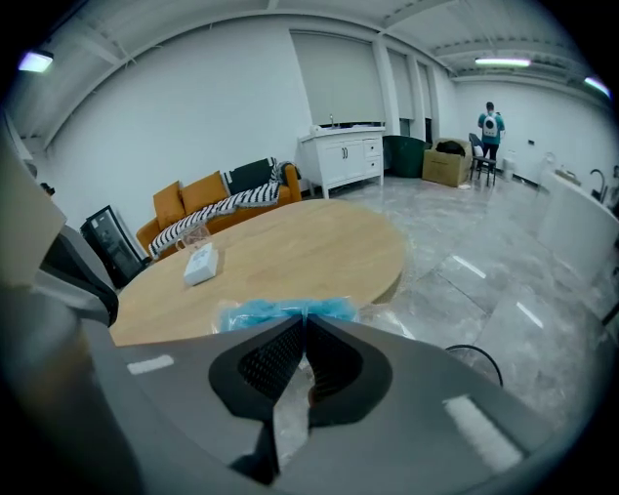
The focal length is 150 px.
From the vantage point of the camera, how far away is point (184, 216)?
1307mm

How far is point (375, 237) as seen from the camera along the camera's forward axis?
0.993 feet

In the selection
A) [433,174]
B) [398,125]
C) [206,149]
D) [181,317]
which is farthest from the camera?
[398,125]

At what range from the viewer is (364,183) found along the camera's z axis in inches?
83.55

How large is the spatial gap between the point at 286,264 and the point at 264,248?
9.8 centimetres

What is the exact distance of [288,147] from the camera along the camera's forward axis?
1660 mm

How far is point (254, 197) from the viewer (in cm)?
124.8

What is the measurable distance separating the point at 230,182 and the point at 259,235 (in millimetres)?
1571

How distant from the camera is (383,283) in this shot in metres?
0.21

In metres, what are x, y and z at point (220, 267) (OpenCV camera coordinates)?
(-0.223, 0.050, 0.335)

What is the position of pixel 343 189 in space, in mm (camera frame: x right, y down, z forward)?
(489, -833, 2019)

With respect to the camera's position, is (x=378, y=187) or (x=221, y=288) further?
(x=378, y=187)

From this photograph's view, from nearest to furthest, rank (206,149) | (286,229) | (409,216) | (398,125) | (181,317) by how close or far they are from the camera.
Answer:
(181,317) → (286,229) → (409,216) → (206,149) → (398,125)

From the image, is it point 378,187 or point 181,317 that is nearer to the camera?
point 181,317

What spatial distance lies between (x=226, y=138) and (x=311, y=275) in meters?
1.96

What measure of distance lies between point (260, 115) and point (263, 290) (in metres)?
2.02

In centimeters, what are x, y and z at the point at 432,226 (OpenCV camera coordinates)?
(96.8, -16.4, 96.5)

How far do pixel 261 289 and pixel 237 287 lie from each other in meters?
0.06

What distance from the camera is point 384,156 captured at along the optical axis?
214.3 centimetres

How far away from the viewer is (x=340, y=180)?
5.424 ft

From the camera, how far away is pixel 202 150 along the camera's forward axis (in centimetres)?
128.9

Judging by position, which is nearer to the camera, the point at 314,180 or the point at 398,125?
the point at 314,180

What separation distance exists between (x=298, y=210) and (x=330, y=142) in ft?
4.45
